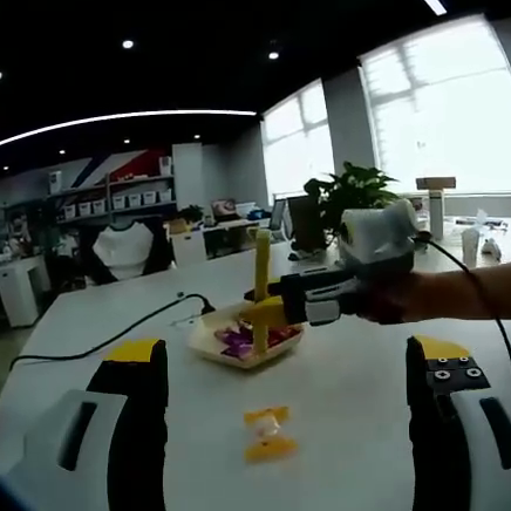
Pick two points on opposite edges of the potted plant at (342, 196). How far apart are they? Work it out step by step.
Physical size ~ 32.1 cm
Edge pixels: (317, 210), (386, 174)
Size in the image = sqrt((386 - 317)**2 + (210 - 174)**2) = 78 px
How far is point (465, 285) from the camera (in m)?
0.20
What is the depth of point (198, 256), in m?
2.76
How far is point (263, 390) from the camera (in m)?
0.28
